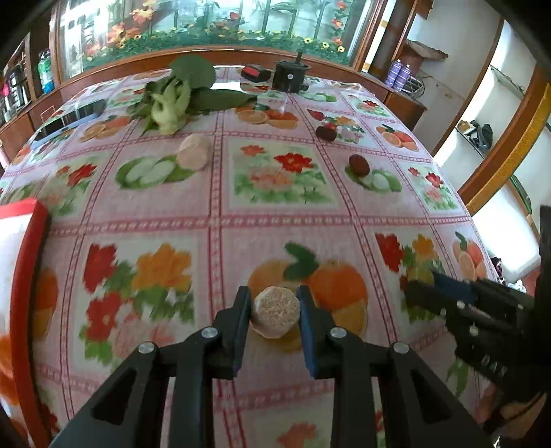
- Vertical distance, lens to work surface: 13.1 cm
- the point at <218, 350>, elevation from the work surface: 4.3 cm
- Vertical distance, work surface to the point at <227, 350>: 4.6 cm
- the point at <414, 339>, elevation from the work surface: 0.0 cm
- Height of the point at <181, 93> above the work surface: 3.5 cm
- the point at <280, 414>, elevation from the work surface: 0.0 cm
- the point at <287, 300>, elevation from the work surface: 3.0 cm
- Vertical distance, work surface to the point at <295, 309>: 3.0 cm
